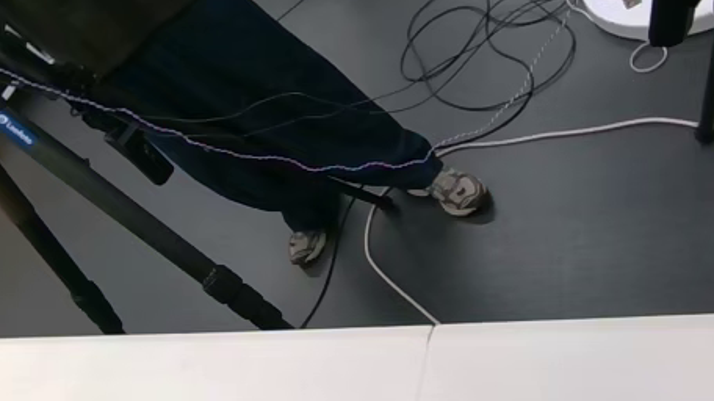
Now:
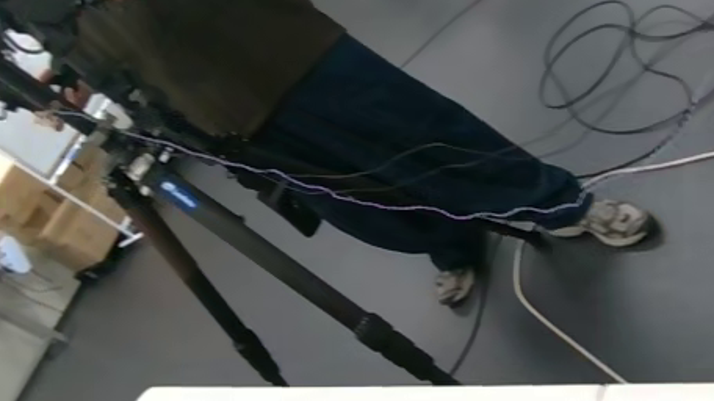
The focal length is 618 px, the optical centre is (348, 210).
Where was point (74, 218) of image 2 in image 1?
out of view
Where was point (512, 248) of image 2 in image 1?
[364, 212]
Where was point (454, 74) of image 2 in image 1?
[320, 39]
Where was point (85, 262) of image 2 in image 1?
out of view
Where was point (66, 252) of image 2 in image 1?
out of view
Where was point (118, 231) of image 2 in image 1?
out of view
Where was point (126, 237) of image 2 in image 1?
out of view
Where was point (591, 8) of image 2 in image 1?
out of view
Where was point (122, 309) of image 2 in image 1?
out of view
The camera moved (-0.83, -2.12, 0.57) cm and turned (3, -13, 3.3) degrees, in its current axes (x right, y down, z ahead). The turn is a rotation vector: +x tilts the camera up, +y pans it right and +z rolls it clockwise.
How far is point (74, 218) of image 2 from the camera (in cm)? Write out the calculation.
In image 1: out of view, so can't triangulate
Depth ≈ 448.7 cm
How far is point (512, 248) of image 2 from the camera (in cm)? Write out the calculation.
In image 1: (364, 212)
Lens distortion: small
Without the rotation = (364, 212) rotated by (-3, 13, -3.3) degrees = (509, 240)
Shift in y = 240 - 248 = -8 px, too small to triangulate
Depth ≈ 157.2 cm
